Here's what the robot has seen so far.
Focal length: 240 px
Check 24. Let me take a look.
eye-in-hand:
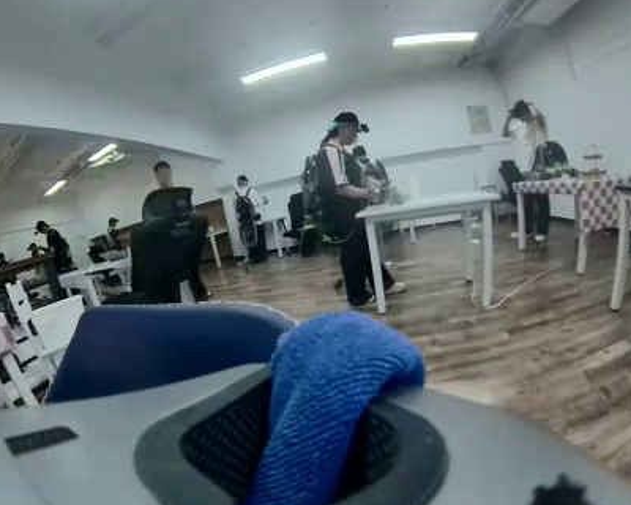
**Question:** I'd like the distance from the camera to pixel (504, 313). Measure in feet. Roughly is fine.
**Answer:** 4

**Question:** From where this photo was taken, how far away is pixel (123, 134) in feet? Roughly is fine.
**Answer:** 7

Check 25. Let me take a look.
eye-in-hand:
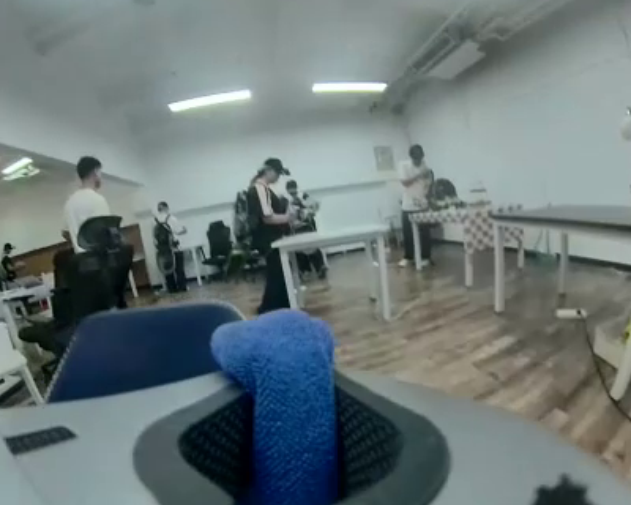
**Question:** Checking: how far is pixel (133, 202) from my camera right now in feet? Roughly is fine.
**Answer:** 13

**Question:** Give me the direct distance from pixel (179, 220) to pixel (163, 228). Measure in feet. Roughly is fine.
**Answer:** 3

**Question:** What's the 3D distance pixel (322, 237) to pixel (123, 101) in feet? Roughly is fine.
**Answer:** 14

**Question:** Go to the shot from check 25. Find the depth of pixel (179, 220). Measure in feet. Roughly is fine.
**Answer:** 15

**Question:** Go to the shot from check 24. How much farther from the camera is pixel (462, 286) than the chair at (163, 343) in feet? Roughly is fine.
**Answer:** 6

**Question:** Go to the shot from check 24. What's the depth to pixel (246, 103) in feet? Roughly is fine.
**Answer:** 14

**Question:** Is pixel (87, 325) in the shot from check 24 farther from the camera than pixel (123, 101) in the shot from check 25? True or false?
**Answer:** False.

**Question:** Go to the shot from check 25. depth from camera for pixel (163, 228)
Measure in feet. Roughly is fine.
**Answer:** 12

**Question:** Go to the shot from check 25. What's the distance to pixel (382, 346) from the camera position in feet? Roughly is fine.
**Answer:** 5

